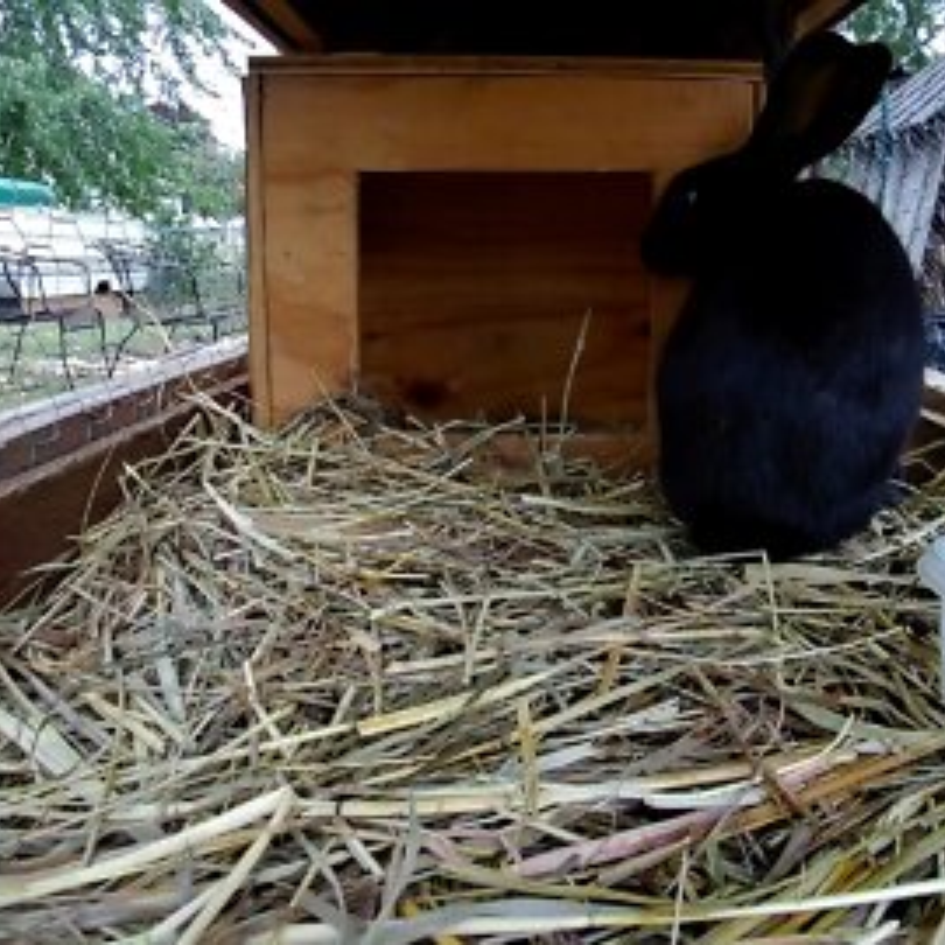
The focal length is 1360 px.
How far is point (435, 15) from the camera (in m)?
1.246
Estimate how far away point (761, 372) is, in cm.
97.7
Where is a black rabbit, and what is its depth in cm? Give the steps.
Location: (785, 327)
Edge pixels: (771, 551), (806, 40)
Apparent size = √((806 − 771)² + (551 − 40)²) = 512 px
True size ≈ 37.5 cm
Distance = focal length × true size ÷ apparent size = 1360 × 37.5 ÷ 512 = 99.6 cm
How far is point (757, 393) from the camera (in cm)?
97.2
